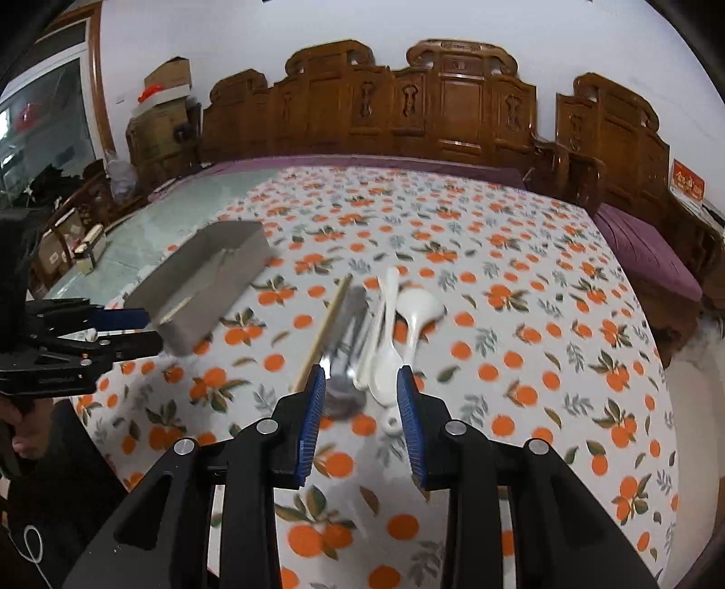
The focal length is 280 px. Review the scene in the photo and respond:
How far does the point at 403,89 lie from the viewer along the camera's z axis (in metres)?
1.019

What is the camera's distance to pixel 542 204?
50.8 cm

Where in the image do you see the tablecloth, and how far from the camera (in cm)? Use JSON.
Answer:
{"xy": [521, 345], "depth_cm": 24.8}

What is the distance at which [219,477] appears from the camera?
63 millimetres

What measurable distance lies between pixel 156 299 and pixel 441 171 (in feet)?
3.488

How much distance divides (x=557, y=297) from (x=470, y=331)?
148 mm

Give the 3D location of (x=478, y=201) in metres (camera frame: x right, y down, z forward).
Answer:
(0.239, -0.211, 0.503)

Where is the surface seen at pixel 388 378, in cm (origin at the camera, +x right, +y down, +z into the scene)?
(2.2, 6.0, 22.3)

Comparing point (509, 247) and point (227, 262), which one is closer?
point (227, 262)

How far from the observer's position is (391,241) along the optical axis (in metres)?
0.398

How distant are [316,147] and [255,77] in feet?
2.351

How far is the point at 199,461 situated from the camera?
6.2 cm

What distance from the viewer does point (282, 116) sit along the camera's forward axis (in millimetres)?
1299

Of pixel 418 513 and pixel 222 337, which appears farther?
pixel 222 337

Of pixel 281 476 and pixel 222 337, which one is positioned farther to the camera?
pixel 222 337

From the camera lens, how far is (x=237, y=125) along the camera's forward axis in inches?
56.03

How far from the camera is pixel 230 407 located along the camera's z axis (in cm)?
21.8

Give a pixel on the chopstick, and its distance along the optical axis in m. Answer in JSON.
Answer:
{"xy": [324, 331], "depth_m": 0.279}

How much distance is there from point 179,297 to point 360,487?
0.337 metres
